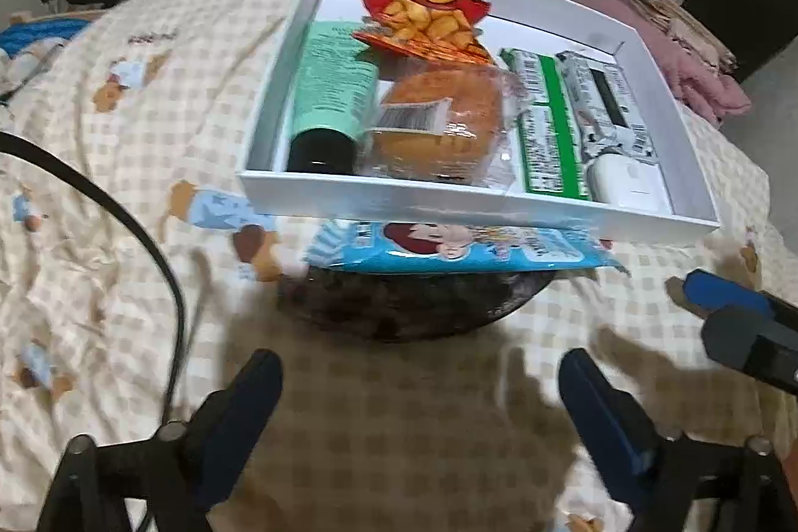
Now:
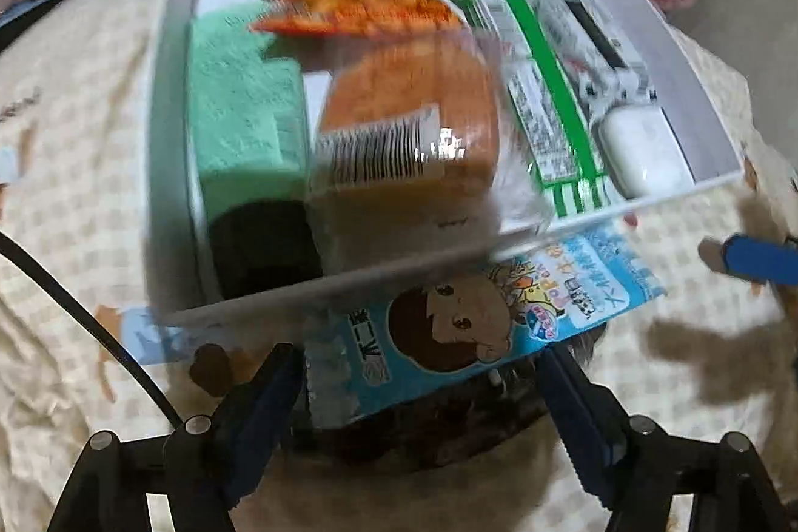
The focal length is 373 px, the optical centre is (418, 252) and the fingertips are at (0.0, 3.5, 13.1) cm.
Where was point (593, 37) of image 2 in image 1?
[605, 101]
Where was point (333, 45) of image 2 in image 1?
[404, 61]
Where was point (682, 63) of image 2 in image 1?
[682, 133]
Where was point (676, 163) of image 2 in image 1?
[656, 203]
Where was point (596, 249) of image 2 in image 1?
[563, 234]
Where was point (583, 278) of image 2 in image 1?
[543, 239]
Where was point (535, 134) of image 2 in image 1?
[533, 156]
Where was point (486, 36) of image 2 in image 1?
[509, 77]
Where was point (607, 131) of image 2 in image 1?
[596, 168]
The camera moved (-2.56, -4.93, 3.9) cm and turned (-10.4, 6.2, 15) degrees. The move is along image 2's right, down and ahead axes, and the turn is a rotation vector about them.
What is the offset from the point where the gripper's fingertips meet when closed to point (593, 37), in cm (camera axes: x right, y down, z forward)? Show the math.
Match in image 1: (605, 101)
Lens distortion: too large to triangulate
Estimated depth: about 15.7 cm
Right of the camera: about 9.2 cm
Down from the camera: about -11.3 cm
From the fingertips = (right, down, depth) - fingertips = (9.2, -11.3, 15.7) - (0.0, 3.5, 13.1) = (9.2, -14.8, 2.6) cm
Would closing now pinch that exact spot? no
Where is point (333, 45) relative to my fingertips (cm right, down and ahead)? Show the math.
Match in image 1: (404, 61)
Lens distortion: large, but it mostly cancels out here
Corrected for the turn = (404, 61) rotated by (10.4, -6.2, -15) degrees = (294, -21)
Disparity in y = -21 - 45 = -66 px
Pixels from centre = -21 - 252 = -273 px
Depth = (focal length * move down - pixels from centre * move ahead) / disparity = (373 * (-4.93) - (-273) * 3.9) / (-66) = (-1838.89 - (-1064.7)) / (-66) = -774.19 / (-66) = 11.7 cm
Right of the camera: about -3.1 cm
Down from the camera: about -7.4 cm
From the fingertips = (right, down, depth) - fingertips = (-3.1, -7.4, 11.7) - (0.0, 3.5, 13.1) = (-3.1, -10.9, -1.4) cm
Would closing now pinch that exact spot? no
